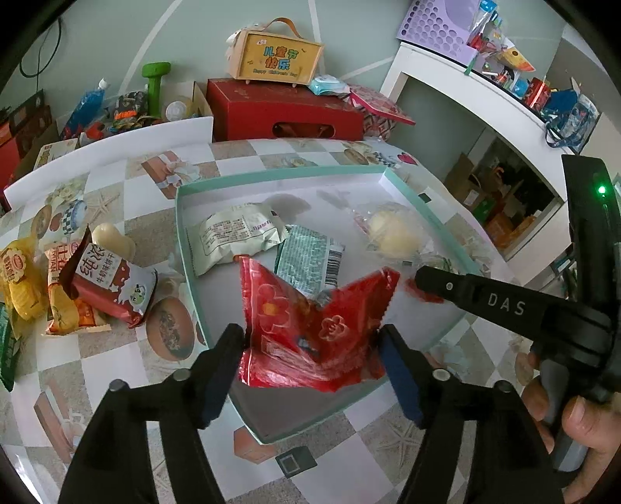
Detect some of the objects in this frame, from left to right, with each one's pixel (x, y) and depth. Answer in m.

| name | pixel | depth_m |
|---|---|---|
| red cardboard box | [241, 110] | 0.343 |
| white snack package | [248, 228] | 0.196 |
| teal snack package | [309, 260] | 0.185 |
| white tray | [322, 199] | 0.278 |
| white snack package | [394, 230] | 0.221 |

